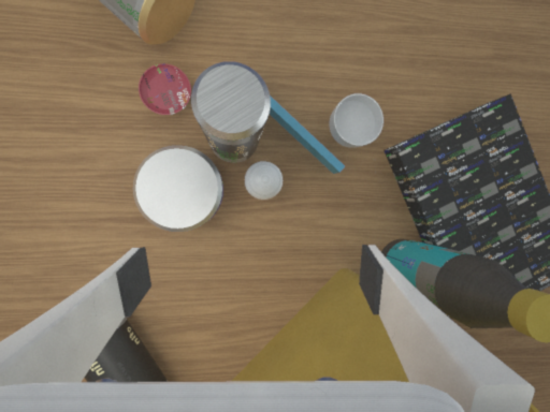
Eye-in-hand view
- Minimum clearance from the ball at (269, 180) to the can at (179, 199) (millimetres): 23mm
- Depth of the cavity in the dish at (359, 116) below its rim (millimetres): 16mm
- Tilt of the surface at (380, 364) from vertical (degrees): 0 degrees
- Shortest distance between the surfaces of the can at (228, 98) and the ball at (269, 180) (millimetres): 9mm
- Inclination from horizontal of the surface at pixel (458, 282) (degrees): 66 degrees
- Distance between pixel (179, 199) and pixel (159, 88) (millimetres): 124mm
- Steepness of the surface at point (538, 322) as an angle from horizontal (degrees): 0 degrees
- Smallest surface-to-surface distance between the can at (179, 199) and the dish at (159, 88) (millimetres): 36mm
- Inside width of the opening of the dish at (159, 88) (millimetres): 50mm
